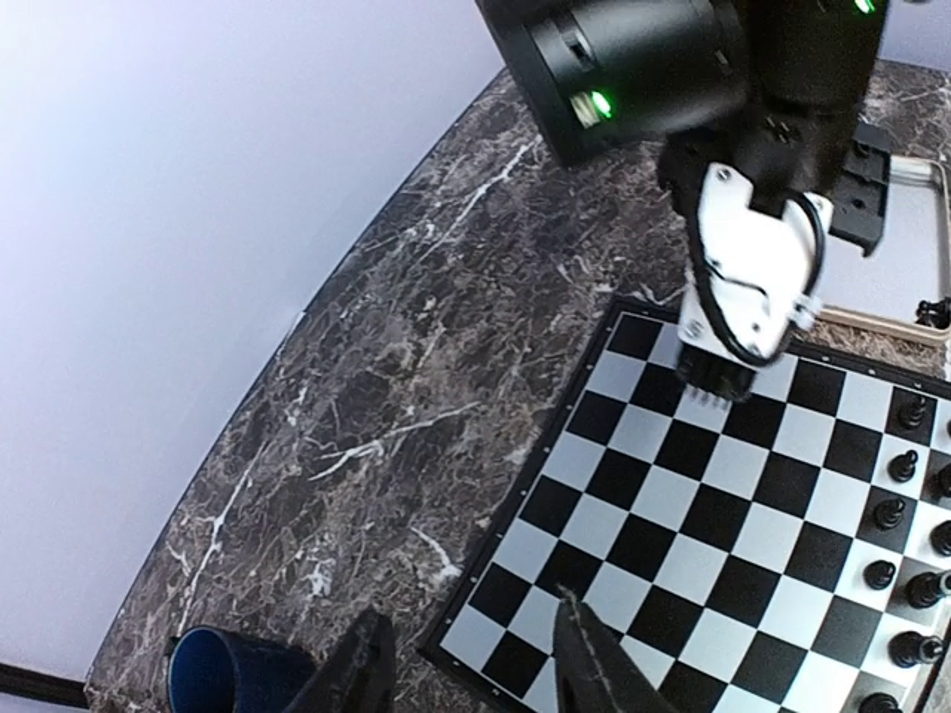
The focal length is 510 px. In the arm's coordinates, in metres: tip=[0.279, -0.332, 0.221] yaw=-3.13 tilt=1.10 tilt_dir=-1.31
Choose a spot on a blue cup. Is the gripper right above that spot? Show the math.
Blue cup: at (223, 672)
Spot straight below the gripper: (634, 648)
Error right in the image ≈ -0.307 m
Error up in the image ≈ -0.021 m
Image right, in the arm's axes = (cos(yaw), sin(yaw)) = (cos(-3.13), sin(-3.13)) = (-1.000, -0.012)
Image up, in the arm's axes = (-sin(yaw), cos(yaw)) = (0.012, -1.000)
Move = error right * image right + error up * image up = -0.307 * (-1.000, -0.012) + (-0.021) * (0.012, -1.000) = (0.307, 0.025) m
Goal = tip + move = (0.279, -0.332) + (0.307, 0.025) = (0.586, -0.307) m
Length of the move = sqrt(0.307^2 + 0.025^2) = 0.308 m
Lined up (within 0.02 m)? 0.308 >= 0.02, so no
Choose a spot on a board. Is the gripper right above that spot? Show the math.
Board: at (715, 531)
Spot straight below the gripper: (634, 648)
Error right in the image ≈ 0.054 m
Error up in the image ≈ 0.056 m
Image right, in the arm's axes = (cos(yaw), sin(yaw)) = (cos(-3.13), sin(-3.13)) = (-1.000, -0.012)
Image up, in the arm's axes = (-sin(yaw), cos(yaw)) = (0.012, -1.000)
Move = error right * image right + error up * image up = 0.054 * (-1.000, -0.012) + 0.056 * (0.012, -1.000) = (-0.053, -0.057) m
Goal = tip + move = (0.279, -0.332) + (-0.053, -0.057) = (0.226, -0.389) m
Length of the move = sqrt((-0.053)^2 + (-0.057)^2) = 0.078 m
Lined up (within 0.02 m)? 0.078 >= 0.02, so no
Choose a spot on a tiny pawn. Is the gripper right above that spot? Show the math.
Tiny pawn: at (902, 464)
Spot straight below the gripper: (634, 648)
Error right in the image ≈ 0.168 m
Error up in the image ≈ 0.059 m
Image right, in the arm's axes = (cos(yaw), sin(yaw)) = (cos(-3.13), sin(-3.13)) = (-1.000, -0.012)
Image up, in the arm's axes = (-sin(yaw), cos(yaw)) = (0.012, -1.000)
Move = error right * image right + error up * image up = 0.168 * (-1.000, -0.012) + 0.059 * (0.012, -1.000) = (-0.167, -0.061) m
Goal = tip + move = (0.279, -0.332) + (-0.167, -0.061) = (0.112, -0.393) m
Length of the move = sqrt((-0.167)^2 + (-0.061)^2) = 0.178 m
Lined up (within 0.02 m)? 0.178 >= 0.02, so no
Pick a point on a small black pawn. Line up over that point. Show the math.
Small black pawn: at (880, 572)
Spot straight below the gripper: (634, 648)
Error right in the image ≈ 0.138 m
Error up in the image ≈ 0.007 m
Image right, in the arm's axes = (cos(yaw), sin(yaw)) = (cos(-3.13), sin(-3.13)) = (-1.000, -0.012)
Image up, in the arm's axes = (-sin(yaw), cos(yaw)) = (0.012, -1.000)
Move = error right * image right + error up * image up = 0.138 * (-1.000, -0.012) + 0.007 * (0.012, -1.000) = (-0.138, -0.009) m
Goal = tip + move = (0.279, -0.332) + (-0.138, -0.009) = (0.141, -0.341) m
Length of the move = sqrt((-0.138)^2 + (-0.009)^2) = 0.138 m
Lined up before the move (within 0.02 m)? 0.138 >= 0.02, so no
